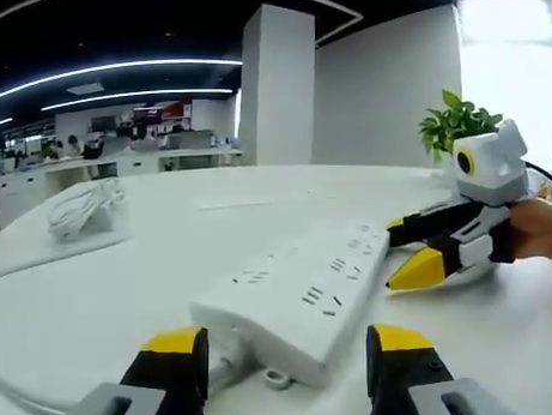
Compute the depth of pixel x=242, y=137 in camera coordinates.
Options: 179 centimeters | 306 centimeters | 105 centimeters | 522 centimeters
306 centimeters
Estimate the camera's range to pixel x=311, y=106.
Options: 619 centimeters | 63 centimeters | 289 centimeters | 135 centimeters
289 centimeters
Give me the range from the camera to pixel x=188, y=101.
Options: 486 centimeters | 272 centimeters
486 centimeters
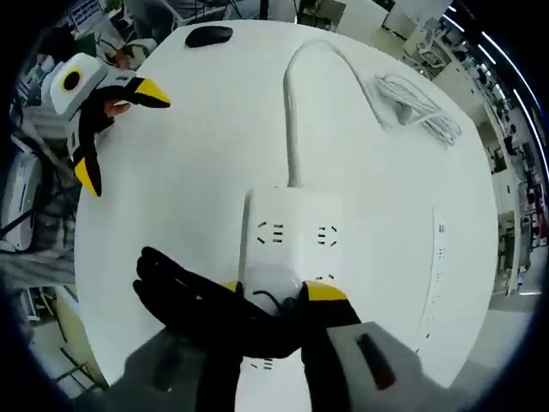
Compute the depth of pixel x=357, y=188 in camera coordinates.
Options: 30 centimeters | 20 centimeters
20 centimeters
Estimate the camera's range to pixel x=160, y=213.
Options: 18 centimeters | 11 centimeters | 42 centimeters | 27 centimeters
18 centimeters
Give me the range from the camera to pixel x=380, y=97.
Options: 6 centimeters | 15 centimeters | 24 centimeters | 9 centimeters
24 centimeters
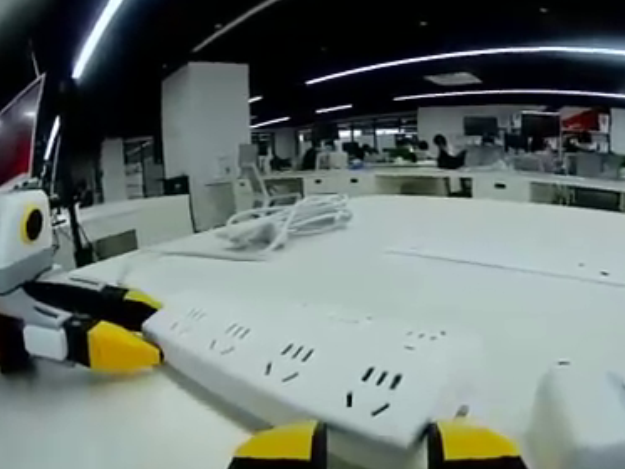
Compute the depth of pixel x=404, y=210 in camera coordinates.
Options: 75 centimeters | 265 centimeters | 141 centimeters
75 centimeters
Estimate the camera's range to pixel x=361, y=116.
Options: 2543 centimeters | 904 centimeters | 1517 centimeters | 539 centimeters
539 centimeters
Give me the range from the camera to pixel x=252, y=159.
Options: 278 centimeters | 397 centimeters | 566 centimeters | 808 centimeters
397 centimeters
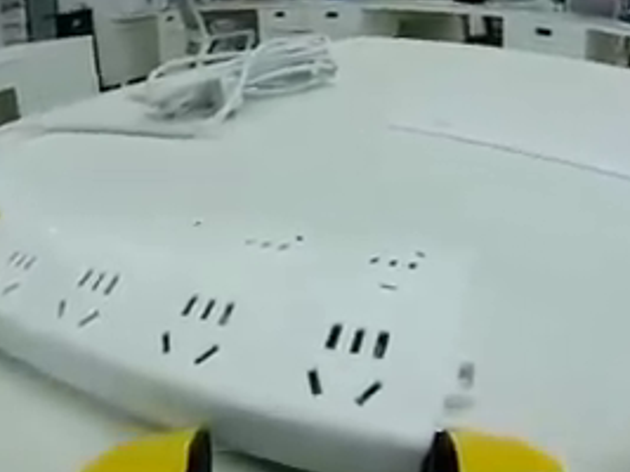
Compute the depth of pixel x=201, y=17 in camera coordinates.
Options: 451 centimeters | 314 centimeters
314 centimeters
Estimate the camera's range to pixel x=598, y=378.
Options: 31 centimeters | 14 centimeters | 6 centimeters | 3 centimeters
14 centimeters
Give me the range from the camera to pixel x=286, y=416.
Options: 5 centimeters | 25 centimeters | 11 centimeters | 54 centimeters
11 centimeters
